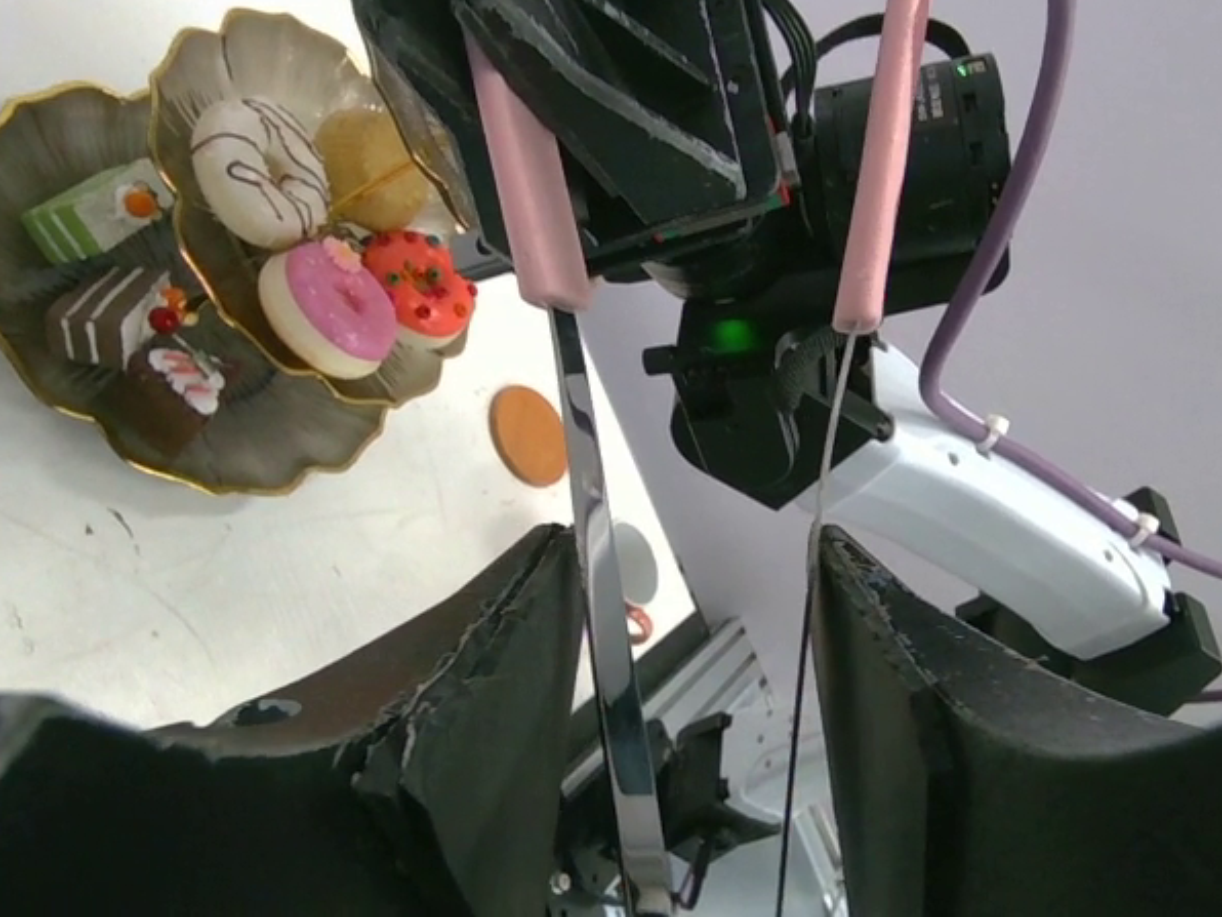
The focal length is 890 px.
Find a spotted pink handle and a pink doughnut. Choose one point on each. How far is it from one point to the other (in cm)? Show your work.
Spotted pink handle: pixel (554, 286), depth ≈ 12.6 cm
Pink doughnut: pixel (324, 300), depth ≈ 40.3 cm
Offset in the image plane ≈ 15.6 cm
Depth offset = 40.3 - 12.6 = 27.7 cm
Distance = √(offset in the image plane² + depth offset²) = √(15.6² + 27.7²) = 31.8 cm
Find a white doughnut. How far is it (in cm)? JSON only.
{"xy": [253, 152], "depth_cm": 39.1}
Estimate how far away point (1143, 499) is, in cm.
41.7
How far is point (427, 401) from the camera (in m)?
0.67
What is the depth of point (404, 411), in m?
0.64
